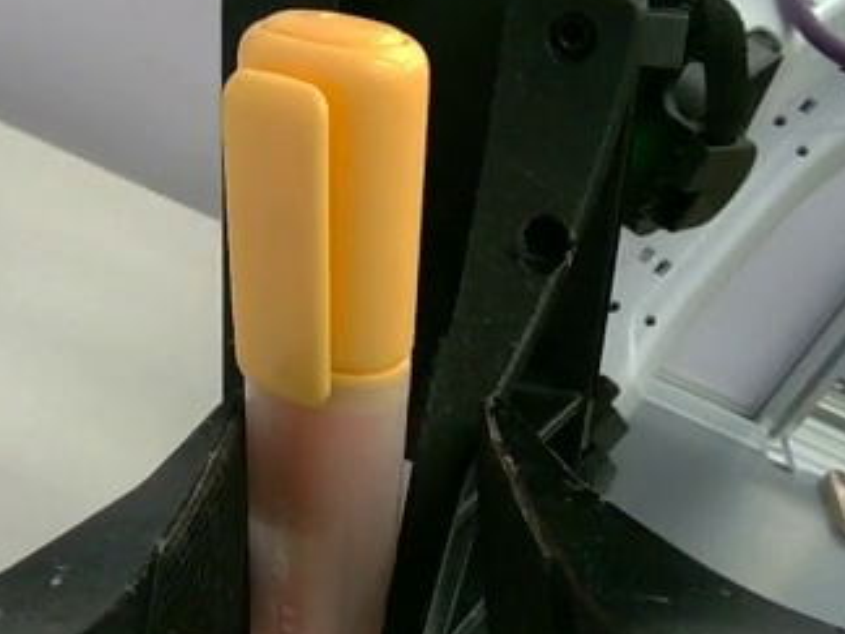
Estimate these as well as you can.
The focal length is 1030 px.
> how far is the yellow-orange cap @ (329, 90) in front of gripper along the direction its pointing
roughly 0.006 metres
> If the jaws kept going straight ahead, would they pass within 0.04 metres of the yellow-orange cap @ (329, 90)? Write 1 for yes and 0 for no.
0
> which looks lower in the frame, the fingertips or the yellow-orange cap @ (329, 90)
the fingertips
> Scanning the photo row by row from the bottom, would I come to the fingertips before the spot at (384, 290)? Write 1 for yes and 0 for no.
1
